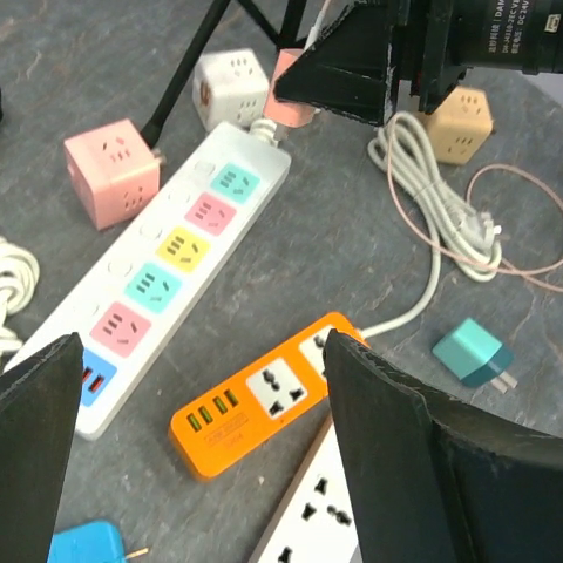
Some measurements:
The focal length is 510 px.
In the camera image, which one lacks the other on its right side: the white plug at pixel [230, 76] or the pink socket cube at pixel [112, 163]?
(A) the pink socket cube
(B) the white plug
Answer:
(B) the white plug
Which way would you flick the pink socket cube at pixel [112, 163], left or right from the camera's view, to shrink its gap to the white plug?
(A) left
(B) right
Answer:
(B) right
